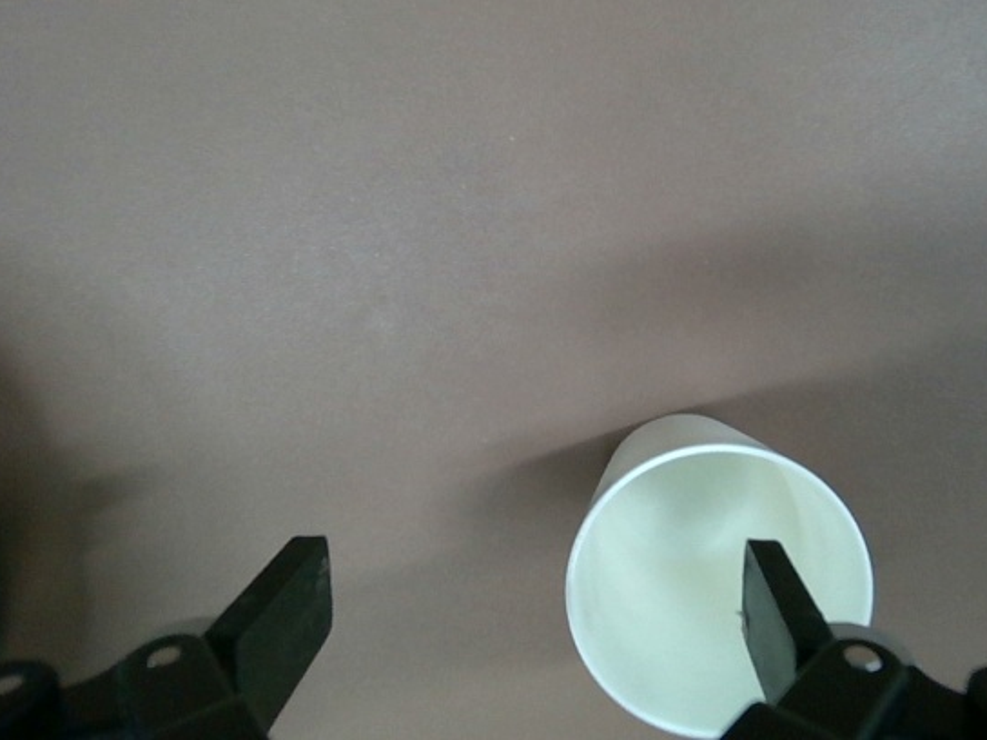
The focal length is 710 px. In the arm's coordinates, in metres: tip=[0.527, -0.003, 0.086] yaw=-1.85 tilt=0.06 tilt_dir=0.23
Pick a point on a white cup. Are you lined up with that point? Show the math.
White cup: pixel (690, 486)
Where the gripper would land: (561, 474)
Gap right in the picture: about 0.047 m
Gap up in the picture: about -0.005 m
Picture right, in the arm's axes = (cos(yaw), sin(yaw)) = (cos(-1.85), sin(-1.85)) = (-0.276, -0.961)
Picture up, in the arm's axes = (-sin(yaw), cos(yaw)) = (0.961, -0.276)
Move = gap right * picture right + gap up * picture up = 0.047 * (-0.276, -0.961) + (-0.005) * (0.961, -0.276) = (-0.018, -0.044) m
Target = tip + move = (0.527, -0.003) + (-0.018, -0.044) = (0.509, -0.047) m
Distance to move = sqrt((-0.018)^2 + (-0.044)^2) = 0.048 m
Lined up (within 0.02 m)? 0.048 >= 0.02, so no
